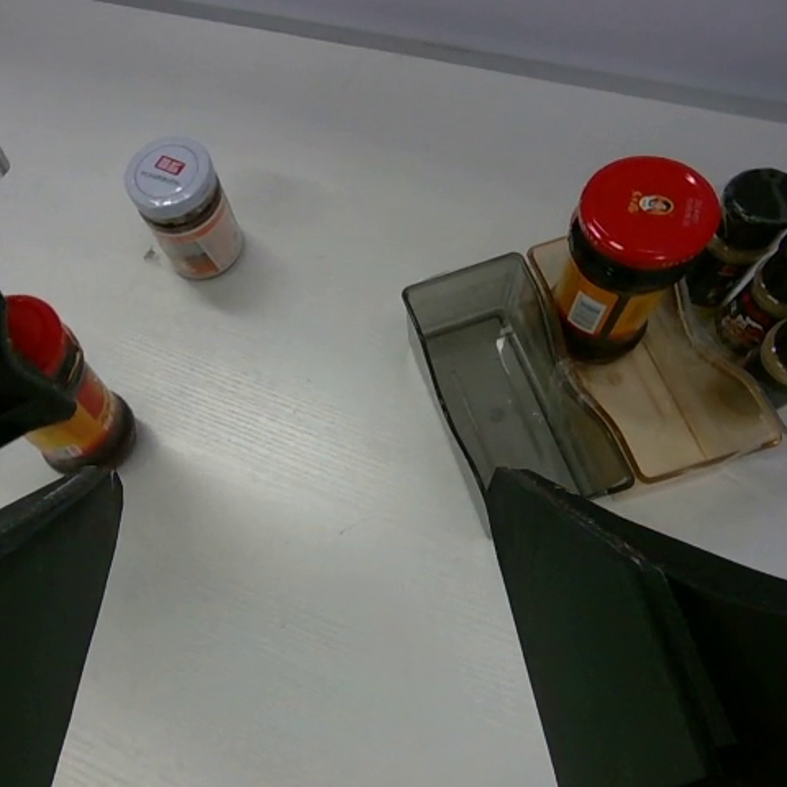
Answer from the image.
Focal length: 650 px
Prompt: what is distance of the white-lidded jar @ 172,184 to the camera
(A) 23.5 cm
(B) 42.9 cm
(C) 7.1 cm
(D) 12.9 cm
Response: B

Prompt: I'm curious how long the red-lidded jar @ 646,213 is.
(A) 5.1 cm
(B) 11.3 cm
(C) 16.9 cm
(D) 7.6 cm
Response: B

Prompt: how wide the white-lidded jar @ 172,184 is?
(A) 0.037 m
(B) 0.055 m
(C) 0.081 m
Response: B

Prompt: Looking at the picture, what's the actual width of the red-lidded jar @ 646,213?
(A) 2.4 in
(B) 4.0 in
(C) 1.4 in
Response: A

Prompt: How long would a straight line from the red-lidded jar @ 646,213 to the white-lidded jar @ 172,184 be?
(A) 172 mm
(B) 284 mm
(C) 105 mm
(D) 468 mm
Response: B

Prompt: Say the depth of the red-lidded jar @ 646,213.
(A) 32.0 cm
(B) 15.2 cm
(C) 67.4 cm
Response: A

